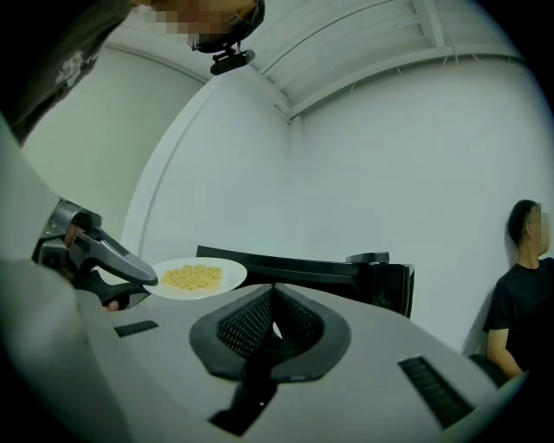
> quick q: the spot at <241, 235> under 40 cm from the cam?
No
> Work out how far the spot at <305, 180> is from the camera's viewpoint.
114.7 cm
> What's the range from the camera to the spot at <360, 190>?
79.3 cm
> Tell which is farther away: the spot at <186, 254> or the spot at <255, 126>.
The spot at <255, 126>
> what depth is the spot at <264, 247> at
95.1 cm
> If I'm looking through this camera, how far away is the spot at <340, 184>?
91.0 cm
